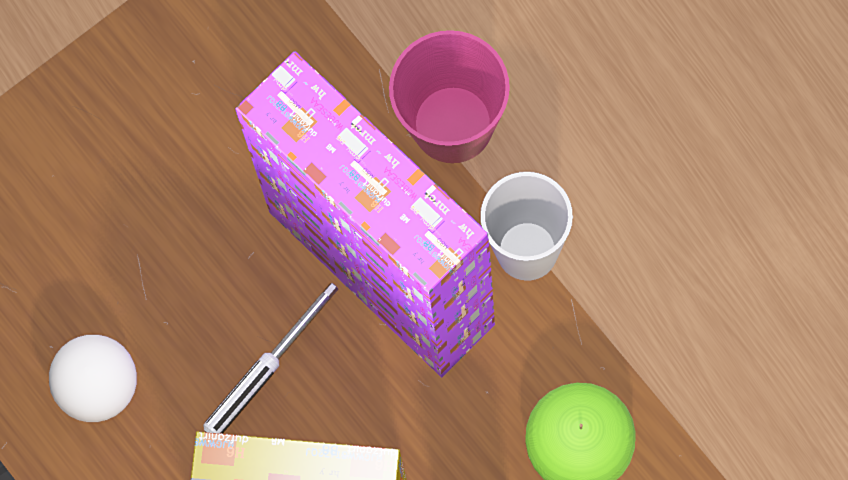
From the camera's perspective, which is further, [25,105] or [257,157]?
[25,105]

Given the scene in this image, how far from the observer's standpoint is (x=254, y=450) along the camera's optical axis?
7.287 ft

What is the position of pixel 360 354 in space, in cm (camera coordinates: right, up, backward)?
(-4.9, -8.8, -245.3)

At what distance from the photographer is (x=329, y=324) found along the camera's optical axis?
2.46 m

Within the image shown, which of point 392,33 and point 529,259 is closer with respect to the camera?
point 529,259

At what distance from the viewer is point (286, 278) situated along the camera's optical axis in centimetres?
247.0

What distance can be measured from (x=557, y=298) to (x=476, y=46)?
20.6 cm

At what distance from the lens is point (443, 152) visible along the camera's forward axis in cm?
243.3

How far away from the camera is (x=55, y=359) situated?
2409 millimetres

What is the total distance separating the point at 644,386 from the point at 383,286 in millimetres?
245

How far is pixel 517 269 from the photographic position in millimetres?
2412

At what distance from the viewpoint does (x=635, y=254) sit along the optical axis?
8.089 feet

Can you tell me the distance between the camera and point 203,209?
248.7cm

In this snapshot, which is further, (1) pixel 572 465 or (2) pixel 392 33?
(2) pixel 392 33

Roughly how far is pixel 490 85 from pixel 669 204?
6.62 inches

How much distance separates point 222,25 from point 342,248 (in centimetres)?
28.1

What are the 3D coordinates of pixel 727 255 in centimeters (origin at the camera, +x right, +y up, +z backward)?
(23.5, -1.2, -246.2)
